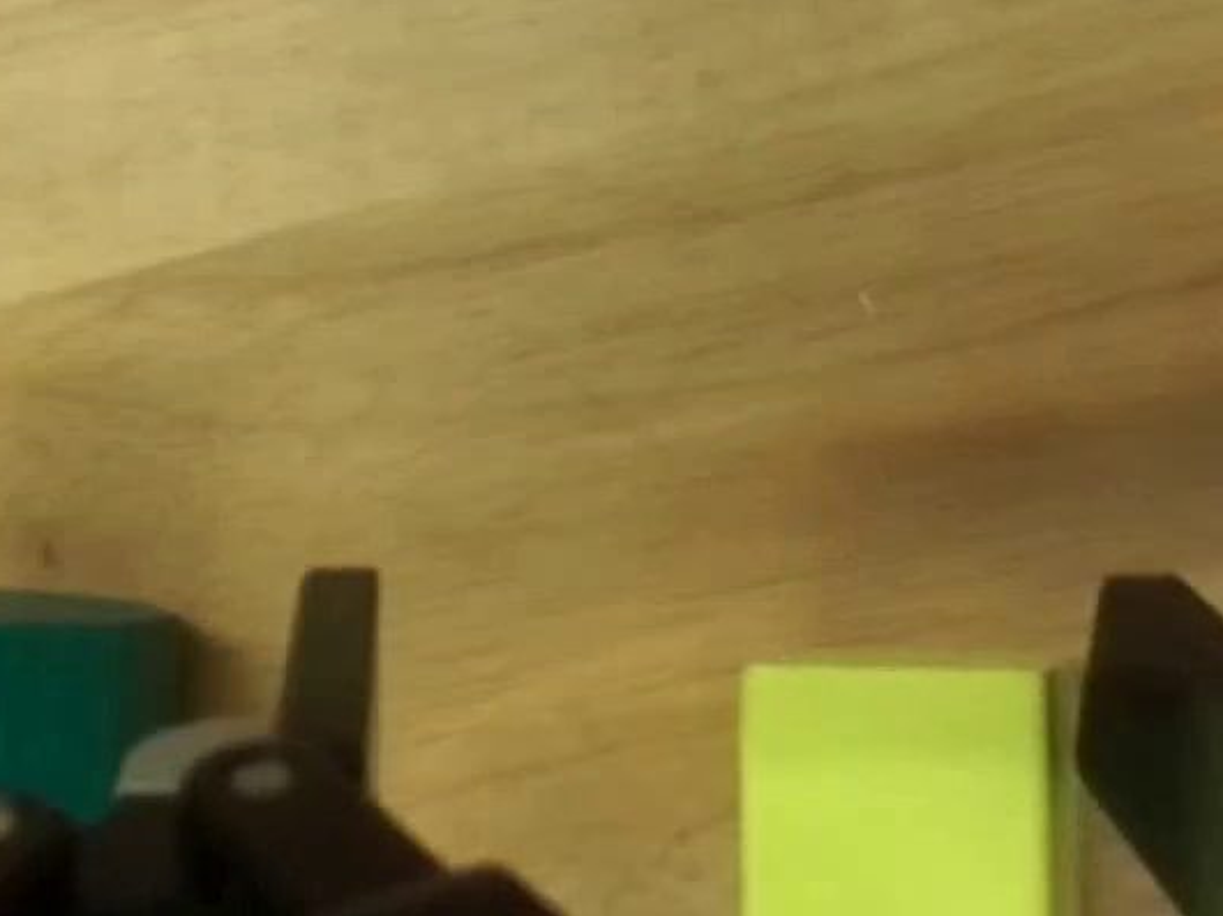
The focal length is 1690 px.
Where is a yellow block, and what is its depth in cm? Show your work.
Pixel: (903, 753)
Edge pixels: (744, 846), (1069, 846)
Size in pixels = 1069 - 744 = 325 px
Real size ≈ 2.9 cm
Distance from the camera = focal length · real size / size in pixels = 1690 · 2.9 / 325 = 15.1 cm
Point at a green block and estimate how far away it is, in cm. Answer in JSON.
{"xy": [1, 691], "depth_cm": 17.6}
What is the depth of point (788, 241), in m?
0.192
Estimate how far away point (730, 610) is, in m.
0.192
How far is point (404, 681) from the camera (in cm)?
20.2
